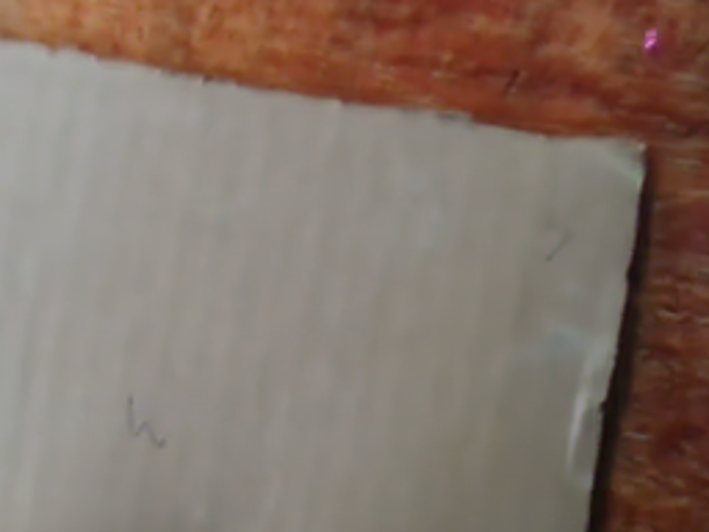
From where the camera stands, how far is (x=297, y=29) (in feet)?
0.945

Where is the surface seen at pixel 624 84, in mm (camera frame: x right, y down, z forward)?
(61, -41, 292)

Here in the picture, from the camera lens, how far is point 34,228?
0.919ft

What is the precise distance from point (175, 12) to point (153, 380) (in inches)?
3.34

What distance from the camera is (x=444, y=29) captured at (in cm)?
29.0

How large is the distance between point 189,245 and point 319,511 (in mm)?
67

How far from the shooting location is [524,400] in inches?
11.27

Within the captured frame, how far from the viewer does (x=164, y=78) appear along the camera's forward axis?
283 mm

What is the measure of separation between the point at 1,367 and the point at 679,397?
0.155 m

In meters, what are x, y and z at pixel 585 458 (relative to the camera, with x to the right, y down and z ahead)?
(0.052, 0.044, 0.287)

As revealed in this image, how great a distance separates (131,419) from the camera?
0.280 meters

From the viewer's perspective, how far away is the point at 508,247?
0.940 ft

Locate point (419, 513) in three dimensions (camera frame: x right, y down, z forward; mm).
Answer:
(15, 56, 284)

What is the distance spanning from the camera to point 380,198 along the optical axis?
11.23 inches

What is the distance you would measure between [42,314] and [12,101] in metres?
0.049

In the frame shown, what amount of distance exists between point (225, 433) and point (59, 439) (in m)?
0.038

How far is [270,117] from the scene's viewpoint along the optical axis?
284 millimetres

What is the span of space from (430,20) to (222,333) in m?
0.086
